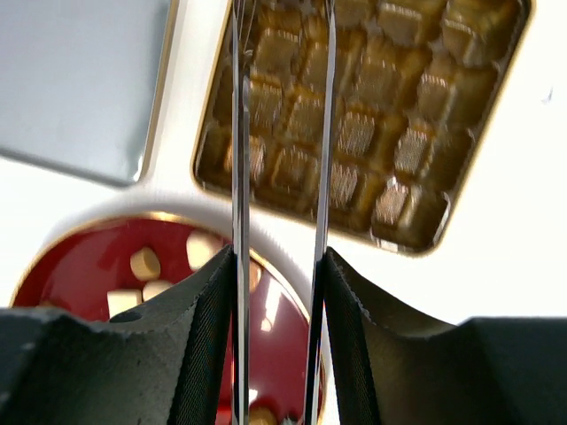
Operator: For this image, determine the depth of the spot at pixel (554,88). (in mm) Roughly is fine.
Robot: 256
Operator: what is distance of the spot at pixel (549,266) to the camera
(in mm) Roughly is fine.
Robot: 281
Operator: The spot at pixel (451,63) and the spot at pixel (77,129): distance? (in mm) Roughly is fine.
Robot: 307
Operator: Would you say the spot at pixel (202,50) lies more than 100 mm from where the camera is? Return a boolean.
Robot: true
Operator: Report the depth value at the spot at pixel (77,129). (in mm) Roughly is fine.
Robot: 298
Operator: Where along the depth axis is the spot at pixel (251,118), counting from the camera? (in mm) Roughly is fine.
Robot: 273
